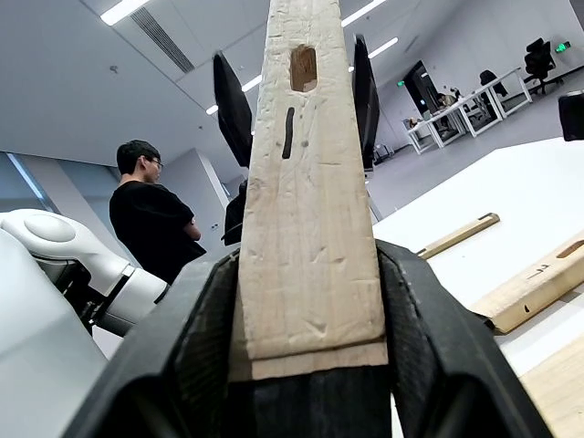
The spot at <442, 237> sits 462 mm from the camera.
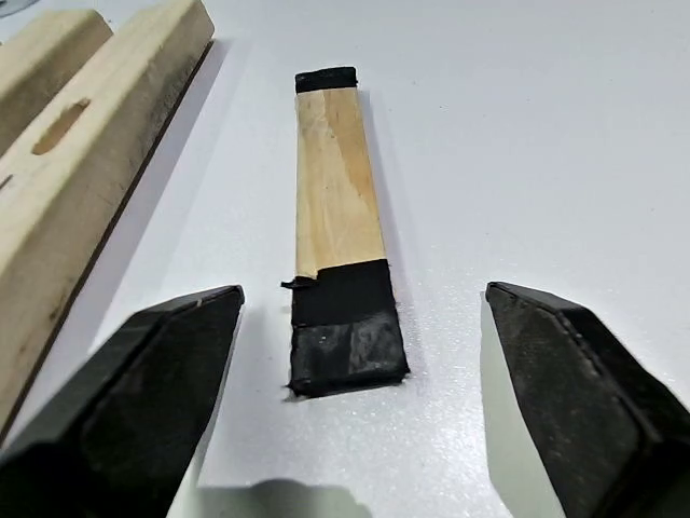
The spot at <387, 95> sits 158 mm from the camera.
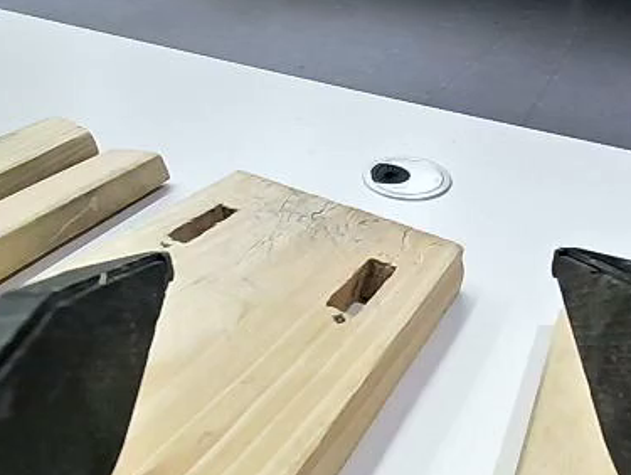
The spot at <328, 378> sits 170 mm from the camera.
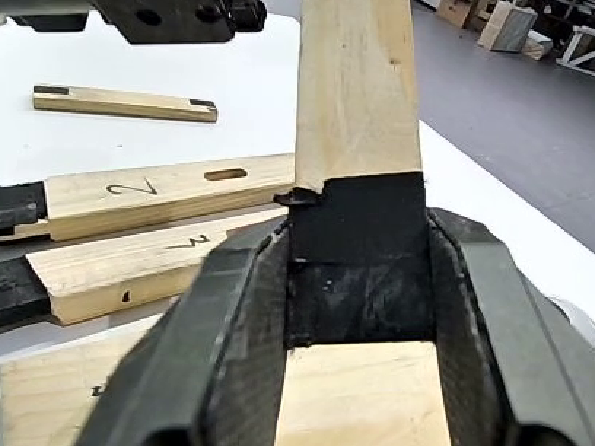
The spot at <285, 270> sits 94 mm from the camera.
